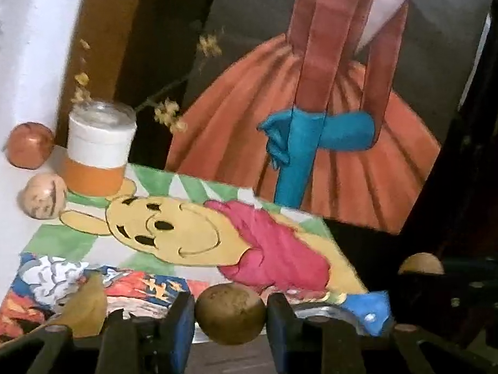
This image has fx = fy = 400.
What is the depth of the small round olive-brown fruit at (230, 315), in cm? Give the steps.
Real size ≈ 2.5 cm
Endpoints: (230, 282), (230, 345)
Size in the image = 345 - 282 = 63 px
Distance from the camera = focal length * real size / size in the image = 400 * 2.5 / 63 = 15.9 cm
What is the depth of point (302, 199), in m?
0.890
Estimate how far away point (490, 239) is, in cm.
79.1
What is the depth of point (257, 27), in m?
0.717
